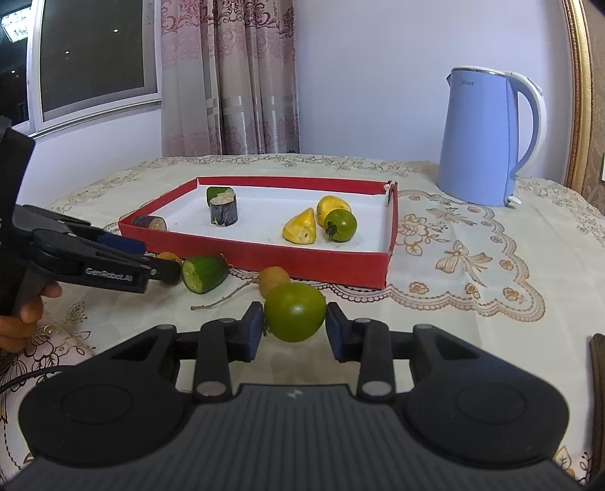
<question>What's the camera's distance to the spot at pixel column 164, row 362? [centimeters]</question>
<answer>6.7 cm.</answer>
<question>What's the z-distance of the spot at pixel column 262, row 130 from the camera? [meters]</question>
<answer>1.198 m.</answer>
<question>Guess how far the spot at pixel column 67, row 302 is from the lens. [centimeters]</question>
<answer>21.8 cm.</answer>
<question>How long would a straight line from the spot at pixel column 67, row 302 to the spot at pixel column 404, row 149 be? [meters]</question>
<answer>1.252 m.</answer>
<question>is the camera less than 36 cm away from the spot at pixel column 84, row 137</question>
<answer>No.</answer>
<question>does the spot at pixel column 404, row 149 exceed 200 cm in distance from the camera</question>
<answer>No.</answer>
